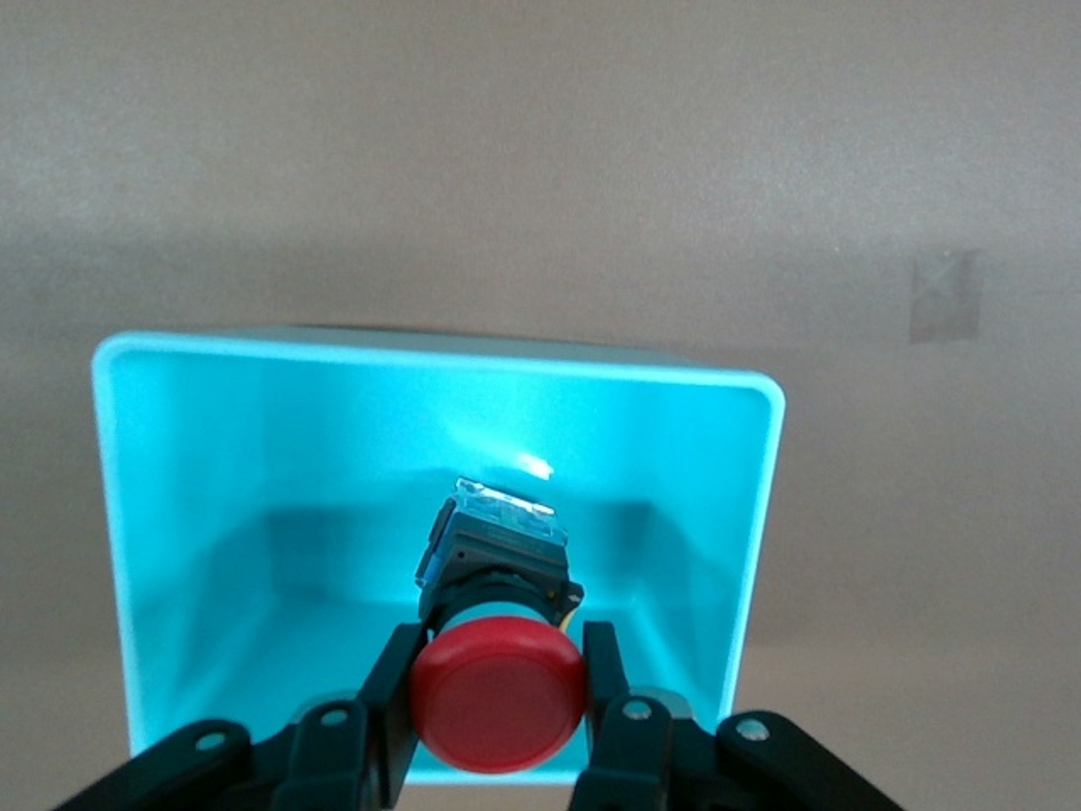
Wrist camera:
- Check whether the red button located at (500, 690) measures more than 5 centimetres from side to side. (Y/N)
= N
- Give me the range from the camera to the box located at (186, 490). In cm, please. Leave out the unit.
= 15.8
- please estimate depth for the red button located at (500, 690)
In cm, please. Leave out the unit.
= 12.8
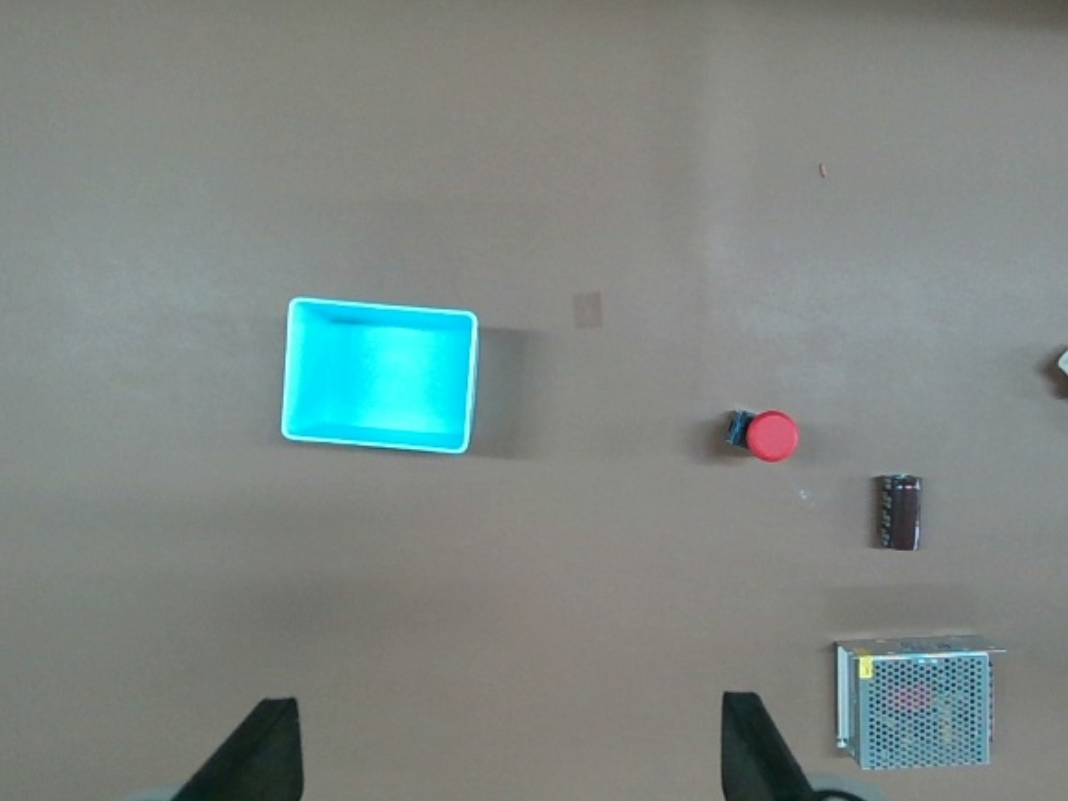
- Give me the range from the camera to the red button located at (770, 437). In cm, please. Leave out the unit.
= 53.3
- please estimate depth for the cyan box located at (380, 374)
In cm, please. Leave out the unit.
= 60.9
